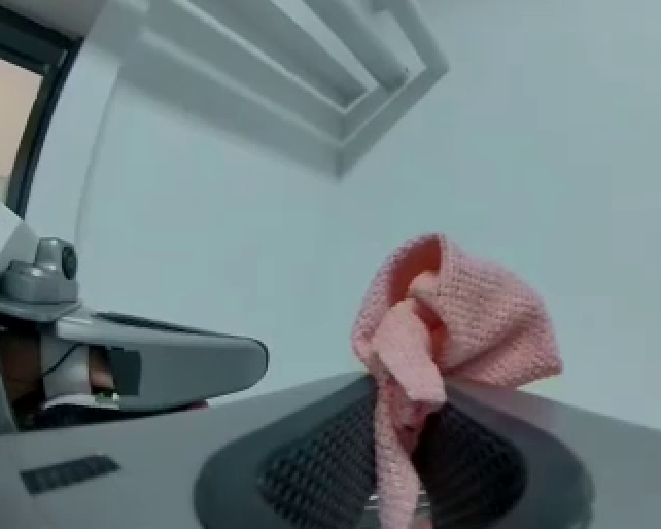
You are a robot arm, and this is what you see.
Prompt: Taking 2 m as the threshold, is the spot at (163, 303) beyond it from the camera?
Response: No

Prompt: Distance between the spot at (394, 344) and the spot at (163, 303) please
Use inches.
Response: 34.0 in

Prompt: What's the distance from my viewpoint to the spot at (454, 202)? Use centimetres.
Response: 100.4 cm

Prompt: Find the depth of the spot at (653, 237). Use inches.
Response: 22.9 in

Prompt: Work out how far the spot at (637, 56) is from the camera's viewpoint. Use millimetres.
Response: 568 mm

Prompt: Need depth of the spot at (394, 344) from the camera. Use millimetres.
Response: 92 mm

